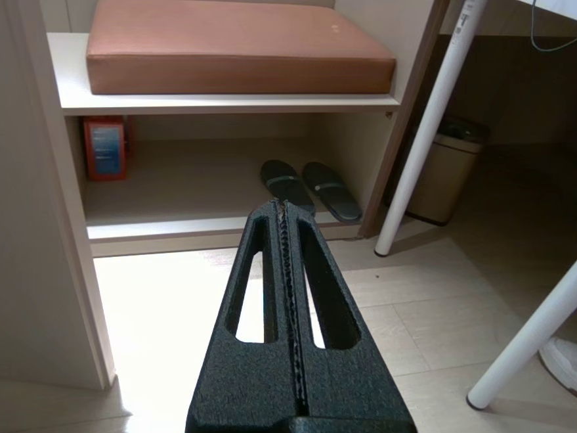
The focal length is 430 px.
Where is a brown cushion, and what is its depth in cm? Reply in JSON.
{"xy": [170, 46], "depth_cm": 90.1}
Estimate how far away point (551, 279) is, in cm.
118.4
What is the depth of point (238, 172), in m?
1.368
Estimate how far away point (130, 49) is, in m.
0.877
